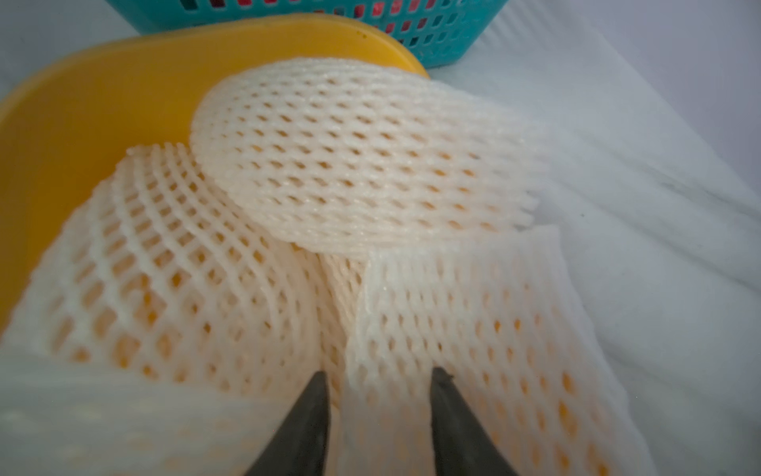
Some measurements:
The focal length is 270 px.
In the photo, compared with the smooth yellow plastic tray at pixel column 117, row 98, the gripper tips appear lower.
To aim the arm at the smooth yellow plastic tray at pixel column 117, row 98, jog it 0.110 metres left and 0.085 metres up.
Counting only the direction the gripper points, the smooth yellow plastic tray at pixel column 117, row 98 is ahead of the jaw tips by 0.061 metres.
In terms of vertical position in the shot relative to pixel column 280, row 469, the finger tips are further up.
